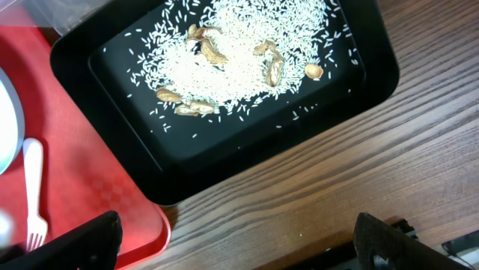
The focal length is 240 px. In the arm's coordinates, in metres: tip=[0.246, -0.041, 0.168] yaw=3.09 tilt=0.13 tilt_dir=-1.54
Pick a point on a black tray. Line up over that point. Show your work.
Black tray: pixel (175, 164)
Going straight down, the gripper lands at: (239, 118)
Gap right in the picture ≈ -0.074 m
Gap up in the picture ≈ -0.056 m
Picture right, in the arm's axes = (cos(yaw), sin(yaw)) = (cos(3.09), sin(3.09)) = (-0.999, 0.052)
Picture up, in the arm's axes = (-sin(yaw), cos(yaw)) = (-0.052, -0.999)
Move = gap right × picture right + gap up × picture up = -0.074 × (-0.999, 0.052) + (-0.056) × (-0.052, -0.999) = (0.077, 0.052) m
Goal = tip + move = (0.246, -0.041) + (0.077, 0.052) = (0.323, 0.011) m
Length of the move = √(0.077² + 0.052²) = 0.093 m
Lined up before moving (within 0.02 m)? 0.093 ≥ 0.02, so no
